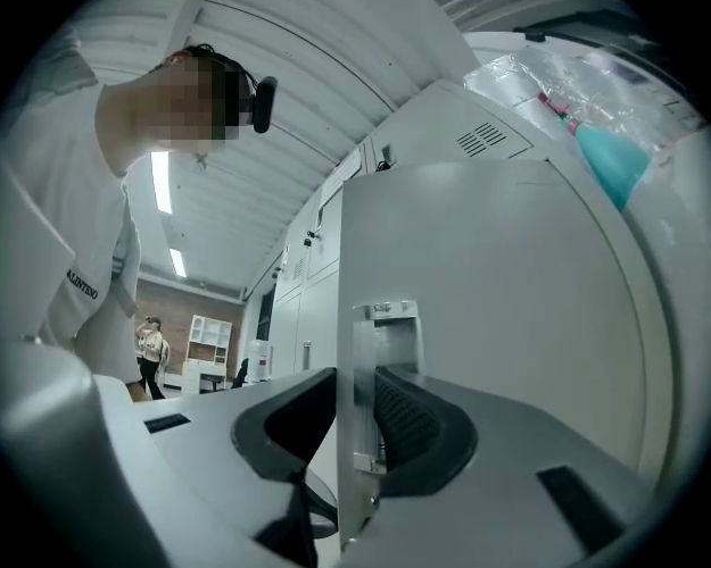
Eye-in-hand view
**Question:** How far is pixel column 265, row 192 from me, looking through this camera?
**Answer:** 1.754 m.

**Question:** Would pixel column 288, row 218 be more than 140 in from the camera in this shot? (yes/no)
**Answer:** No

